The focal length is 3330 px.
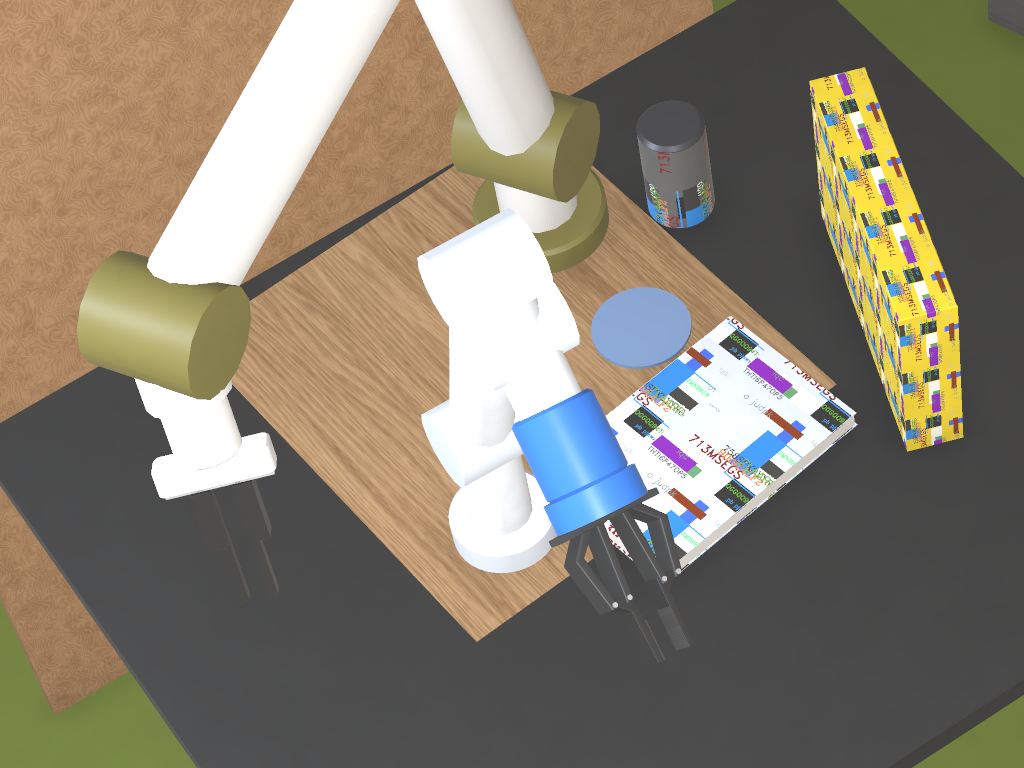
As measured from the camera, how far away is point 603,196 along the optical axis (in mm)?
3257

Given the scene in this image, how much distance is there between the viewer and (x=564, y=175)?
3.154 metres

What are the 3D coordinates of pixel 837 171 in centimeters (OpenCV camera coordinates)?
(29.9, -19.5, 306.0)

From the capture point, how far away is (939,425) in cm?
304.5

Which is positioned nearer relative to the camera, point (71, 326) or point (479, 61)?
point (479, 61)

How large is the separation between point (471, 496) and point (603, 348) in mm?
263

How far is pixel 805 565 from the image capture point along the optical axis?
3.006 m

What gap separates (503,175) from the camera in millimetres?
3159

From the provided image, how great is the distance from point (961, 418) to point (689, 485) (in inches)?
10.08

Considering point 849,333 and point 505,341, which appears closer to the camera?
point 505,341

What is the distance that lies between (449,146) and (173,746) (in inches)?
31.28

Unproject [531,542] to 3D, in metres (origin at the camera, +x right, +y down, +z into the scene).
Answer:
(0.018, 0.144, 3.020)

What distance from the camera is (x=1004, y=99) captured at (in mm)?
4332

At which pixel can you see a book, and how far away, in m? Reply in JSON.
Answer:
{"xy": [723, 434], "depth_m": 3.082}

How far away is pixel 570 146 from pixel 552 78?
55.9 centimetres

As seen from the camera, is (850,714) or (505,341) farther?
(850,714)

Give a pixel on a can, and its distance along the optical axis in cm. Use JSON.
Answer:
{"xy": [676, 164], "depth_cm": 318.2}

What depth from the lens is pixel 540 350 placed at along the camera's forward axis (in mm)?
2704

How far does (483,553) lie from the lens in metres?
3.021
